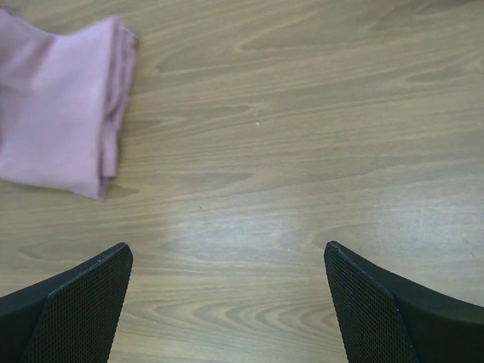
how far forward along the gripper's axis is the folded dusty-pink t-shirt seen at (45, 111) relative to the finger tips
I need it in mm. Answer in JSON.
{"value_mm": 286}
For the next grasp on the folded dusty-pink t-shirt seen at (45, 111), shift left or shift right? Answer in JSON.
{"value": "left"}
